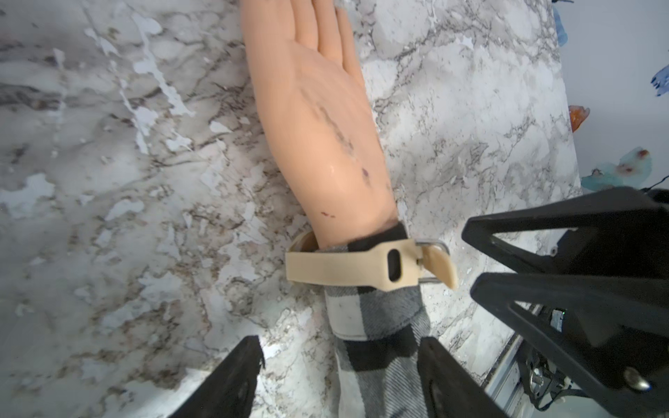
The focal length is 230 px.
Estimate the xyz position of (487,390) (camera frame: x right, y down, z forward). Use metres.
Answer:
(0.157, 0.173, 0.244)

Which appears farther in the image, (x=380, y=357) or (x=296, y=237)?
(x=296, y=237)

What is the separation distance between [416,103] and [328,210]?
14.8 cm

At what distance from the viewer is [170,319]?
108 mm

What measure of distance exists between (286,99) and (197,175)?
6.0cm

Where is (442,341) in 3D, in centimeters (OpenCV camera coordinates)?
(9.4, 10.8, 21.0)

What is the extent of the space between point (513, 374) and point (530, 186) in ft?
0.725

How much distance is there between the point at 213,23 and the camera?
0.120m

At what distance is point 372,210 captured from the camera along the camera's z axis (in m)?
0.109

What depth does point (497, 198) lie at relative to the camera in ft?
0.874

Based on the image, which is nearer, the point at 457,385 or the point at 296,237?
the point at 457,385

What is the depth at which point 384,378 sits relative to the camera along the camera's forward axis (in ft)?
0.351

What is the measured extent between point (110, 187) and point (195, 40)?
0.076m

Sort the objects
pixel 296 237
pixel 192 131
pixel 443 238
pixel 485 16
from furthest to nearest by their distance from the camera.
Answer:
pixel 485 16, pixel 443 238, pixel 296 237, pixel 192 131

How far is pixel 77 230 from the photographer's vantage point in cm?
9.3

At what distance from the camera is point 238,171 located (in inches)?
4.92

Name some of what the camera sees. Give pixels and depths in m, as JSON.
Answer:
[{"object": "sleeve", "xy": [379, 314], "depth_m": 0.107}]

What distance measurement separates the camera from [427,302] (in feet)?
0.655
